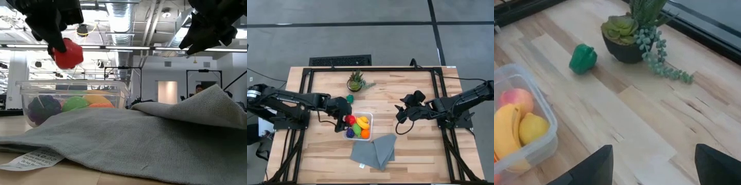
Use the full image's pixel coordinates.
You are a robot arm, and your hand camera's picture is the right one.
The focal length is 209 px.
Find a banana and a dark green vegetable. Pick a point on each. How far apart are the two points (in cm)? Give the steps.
Banana: pixel (504, 133), depth ≈ 27.0 cm
Dark green vegetable: pixel (583, 57), depth ≈ 38.2 cm
Difference across the image ≈ 15.0 cm
Depth difference = 38.2 - 27.0 = 11.2 cm
Total distance = √(difference across the image² + depth difference²) = √(15.0² + 11.2²) = 18.7 cm
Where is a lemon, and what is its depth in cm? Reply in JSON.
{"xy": [533, 126], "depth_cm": 29.2}
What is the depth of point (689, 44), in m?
0.45
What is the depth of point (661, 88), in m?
0.38
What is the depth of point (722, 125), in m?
0.33
